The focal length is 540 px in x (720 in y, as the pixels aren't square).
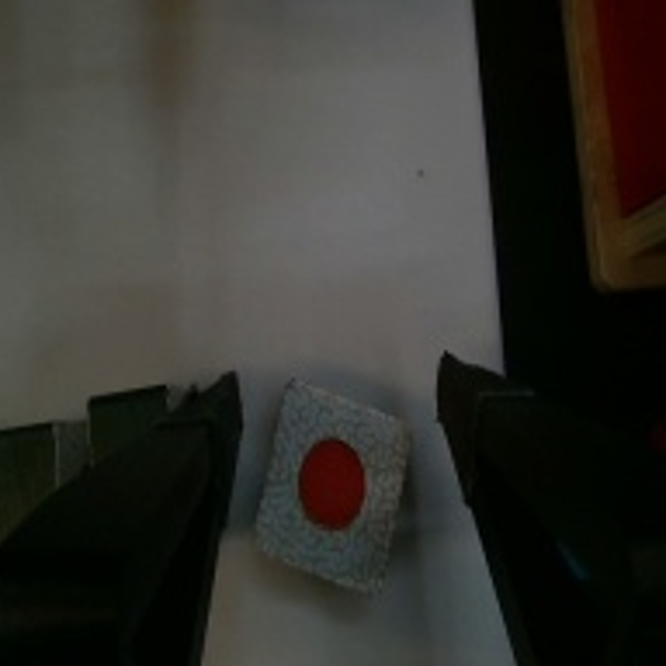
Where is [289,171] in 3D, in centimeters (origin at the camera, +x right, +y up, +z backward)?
(-1.5, 4.1, -18.5)

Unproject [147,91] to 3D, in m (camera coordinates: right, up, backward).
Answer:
(-0.064, 0.062, -0.185)

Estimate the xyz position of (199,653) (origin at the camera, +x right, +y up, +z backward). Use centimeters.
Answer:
(-2.7, -4.8, -10.7)

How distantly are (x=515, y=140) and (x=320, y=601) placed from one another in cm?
13.5

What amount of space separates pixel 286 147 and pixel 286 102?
0.01m

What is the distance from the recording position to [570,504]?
8.6 cm

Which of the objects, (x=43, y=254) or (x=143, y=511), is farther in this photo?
(x=43, y=254)

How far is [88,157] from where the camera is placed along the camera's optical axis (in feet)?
0.59

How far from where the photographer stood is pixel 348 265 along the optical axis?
0.18 metres

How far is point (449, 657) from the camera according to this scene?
0.17 metres

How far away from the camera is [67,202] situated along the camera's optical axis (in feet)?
0.59

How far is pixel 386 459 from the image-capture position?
0.519 feet

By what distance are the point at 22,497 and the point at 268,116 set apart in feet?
0.38

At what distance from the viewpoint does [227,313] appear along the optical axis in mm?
179

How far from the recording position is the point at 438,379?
145 millimetres

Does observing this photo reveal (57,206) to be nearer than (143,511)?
No

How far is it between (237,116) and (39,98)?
68 mm

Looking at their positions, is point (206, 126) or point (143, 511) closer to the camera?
point (143, 511)

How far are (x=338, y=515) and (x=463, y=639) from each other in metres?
0.06

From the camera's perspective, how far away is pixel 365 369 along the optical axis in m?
0.18

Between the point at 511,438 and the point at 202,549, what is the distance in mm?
66
